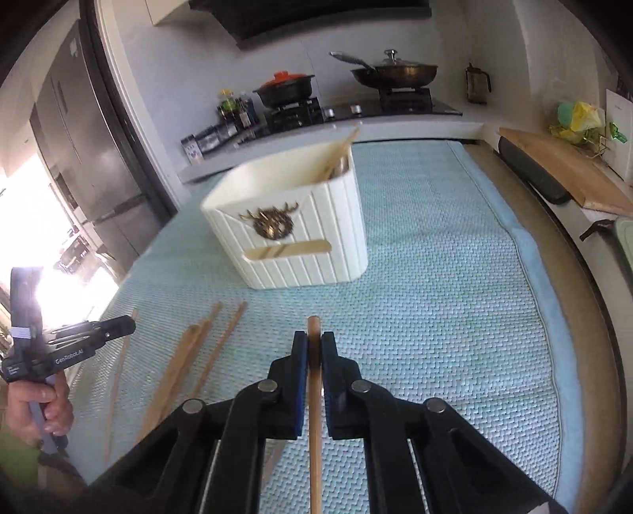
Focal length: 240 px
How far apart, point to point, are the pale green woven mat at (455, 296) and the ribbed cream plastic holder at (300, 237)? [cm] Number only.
17.4
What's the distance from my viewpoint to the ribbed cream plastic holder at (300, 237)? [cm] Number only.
23.3
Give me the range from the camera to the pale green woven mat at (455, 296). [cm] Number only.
22.5
